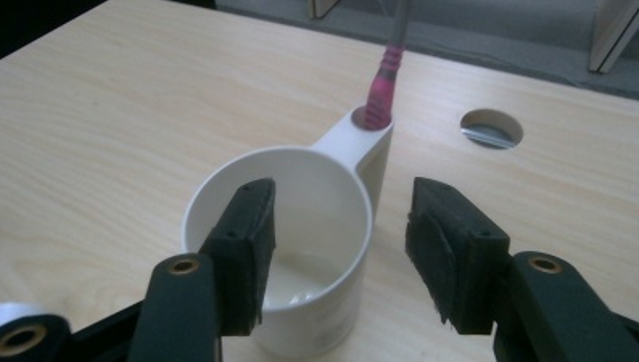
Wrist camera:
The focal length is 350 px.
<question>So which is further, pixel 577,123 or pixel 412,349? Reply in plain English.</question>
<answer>Probably pixel 577,123.</answer>
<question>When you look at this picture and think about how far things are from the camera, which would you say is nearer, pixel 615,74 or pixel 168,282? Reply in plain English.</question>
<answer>Going with pixel 168,282.</answer>
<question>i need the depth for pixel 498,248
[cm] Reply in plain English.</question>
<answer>Looks like 6.9 cm.</answer>
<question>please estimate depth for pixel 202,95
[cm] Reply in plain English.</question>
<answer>It's roughly 34.7 cm from the lens.</answer>
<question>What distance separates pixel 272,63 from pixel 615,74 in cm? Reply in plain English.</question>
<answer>I get 155.1 cm.</answer>
